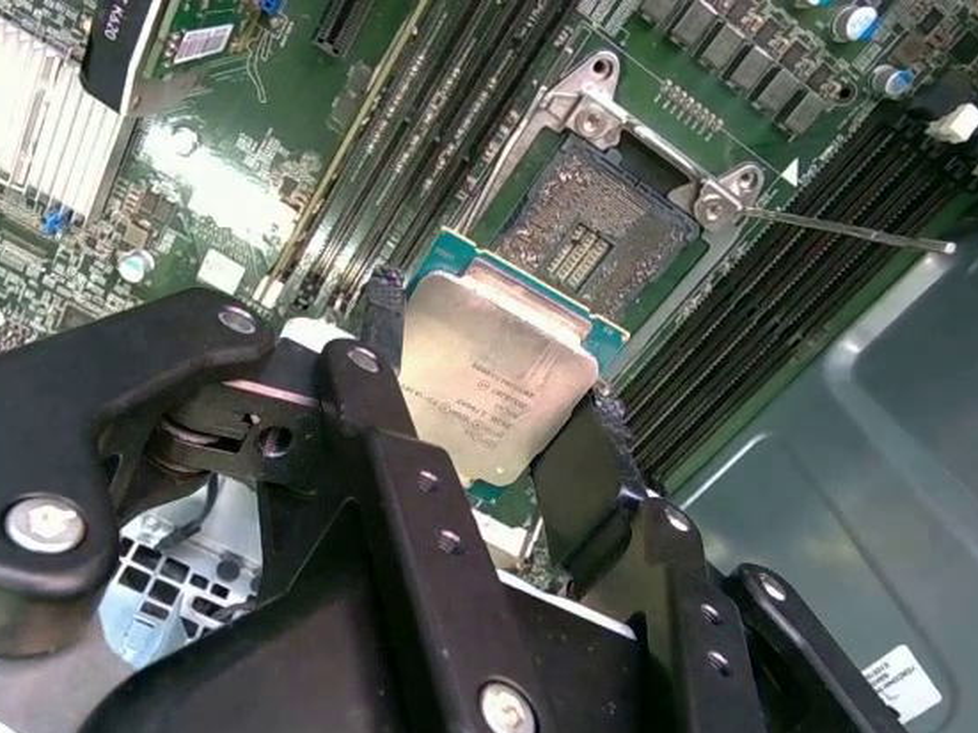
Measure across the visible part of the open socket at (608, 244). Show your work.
True size: about 5.3 cm
Edge pixels: (529, 189), (661, 281)
Size in the image = sqrt((661 - 529)^2 + (281 - 189)^2) = 161 px
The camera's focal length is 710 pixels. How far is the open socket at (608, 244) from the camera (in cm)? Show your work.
Distance = focal length * true size / size in the image = 710 * 5.3 / 161 = 23.4 cm
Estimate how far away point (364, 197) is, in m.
0.215
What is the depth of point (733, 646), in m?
0.089
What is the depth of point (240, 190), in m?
0.219
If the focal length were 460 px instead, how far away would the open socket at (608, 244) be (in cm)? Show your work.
Distance = focal length * true size / size in the image = 460 * 5.3 / 161 = 15.1 cm
